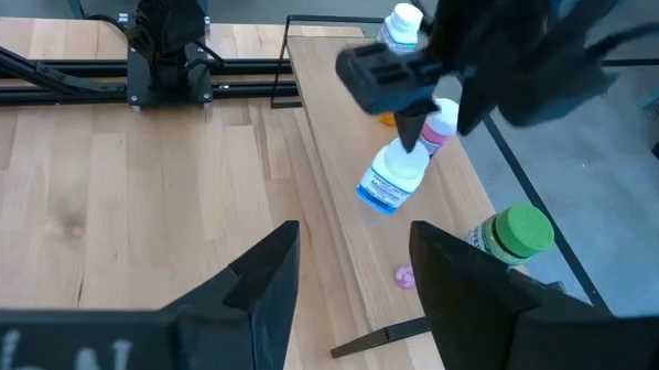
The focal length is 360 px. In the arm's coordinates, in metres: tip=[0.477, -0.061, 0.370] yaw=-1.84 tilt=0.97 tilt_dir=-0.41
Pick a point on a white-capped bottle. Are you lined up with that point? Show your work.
White-capped bottle: at (391, 178)
Where the gripper would land if lowered vertically: (262, 368)
Offset right in the image ≈ 0.093 m
Offset up in the image ≈ 0.143 m
Image right, in the arm's axes = (cos(yaw), sin(yaw)) = (cos(-1.84), sin(-1.84)) = (-0.266, -0.964)
Image up, in the arm's axes = (-sin(yaw), cos(yaw)) = (0.964, -0.266)
Move = offset right × image right + offset up × image up = 0.093 × (-0.266, -0.964) + 0.143 × (0.964, -0.266) = (0.113, -0.128) m
Target = tip + move = (0.477, -0.061) + (0.113, -0.128) = (0.590, -0.189) m
Distance to move = √(0.113² + (-0.128)²) = 0.171 m
Lined up (within 0.02 m)? 0.171 ≥ 0.02, so no
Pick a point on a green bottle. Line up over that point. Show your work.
Green bottle: at (508, 240)
Where the gripper would land if lowered vertically: (262, 368)
Offset right in the image ≈ 0.183 m
Offset up in the image ≈ 0.078 m
Image right, in the arm's axes = (cos(yaw), sin(yaw)) = (cos(-1.84), sin(-1.84)) = (-0.266, -0.964)
Image up, in the arm's axes = (-sin(yaw), cos(yaw)) = (0.964, -0.266)
Move = offset right × image right + offset up × image up = 0.183 × (-0.266, -0.964) + 0.078 × (0.964, -0.266) = (0.027, -0.197) m
Target = tip + move = (0.477, -0.061) + (0.027, -0.197) = (0.504, -0.258) m
Distance to move = √(0.027² + (-0.197)²) = 0.199 m
Lined up before the move (within 0.02 m)? 0.199 ≥ 0.02, so no
